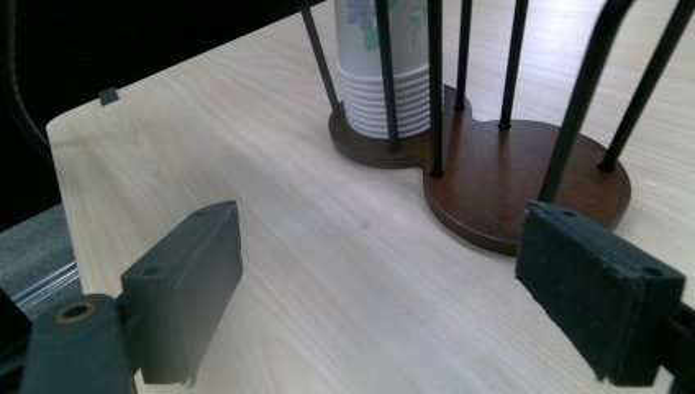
> Let me know the depth of the point at x=271, y=311.
178 millimetres
> Quick one: how much further out is the point at x=318, y=100 than the point at x=271, y=156?
53 millimetres
> How far does the point at x=233, y=163 lie from the point of view of this shot?
279 millimetres
> Not the pixel distance, the real one: how far is the point at x=392, y=133 from the point at x=233, y=163?
130 millimetres
> From the camera's point of view, is the point at x=392, y=133 or the point at x=528, y=17 farther away?
the point at x=528, y=17
> depth from camera for the point at x=472, y=174
208 millimetres
> What distance is there between the point at x=472, y=174 and the point at x=271, y=311?
135 millimetres
